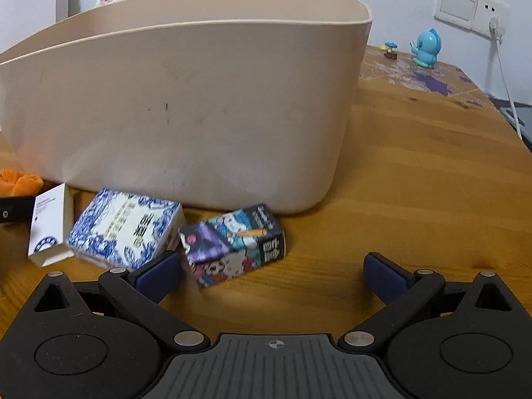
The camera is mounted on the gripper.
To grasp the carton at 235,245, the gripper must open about 33 mm.
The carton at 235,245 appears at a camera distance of 138 mm.
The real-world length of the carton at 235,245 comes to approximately 50 mm.
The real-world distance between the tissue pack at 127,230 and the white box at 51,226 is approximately 69 mm.
